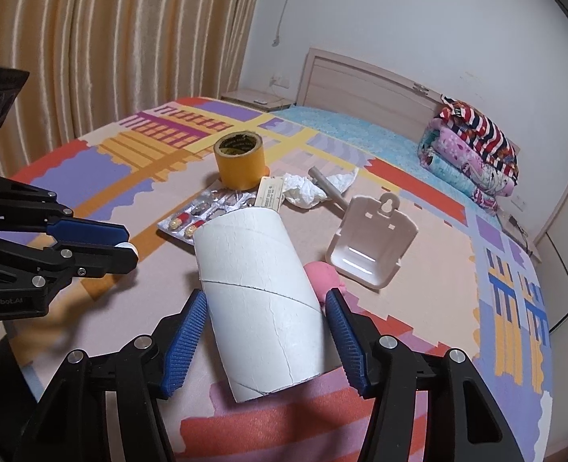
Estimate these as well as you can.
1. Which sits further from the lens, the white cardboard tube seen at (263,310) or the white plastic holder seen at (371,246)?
The more distant is the white plastic holder.
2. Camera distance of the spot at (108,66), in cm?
I'd say 83.4 cm.
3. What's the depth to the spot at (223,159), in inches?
Close to 8.3 in.
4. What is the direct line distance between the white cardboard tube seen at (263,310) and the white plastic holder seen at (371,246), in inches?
My estimate is 4.5 in.
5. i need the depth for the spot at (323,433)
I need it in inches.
It's roughly 4.0 in from the lens.
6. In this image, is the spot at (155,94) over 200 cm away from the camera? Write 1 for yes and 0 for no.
0
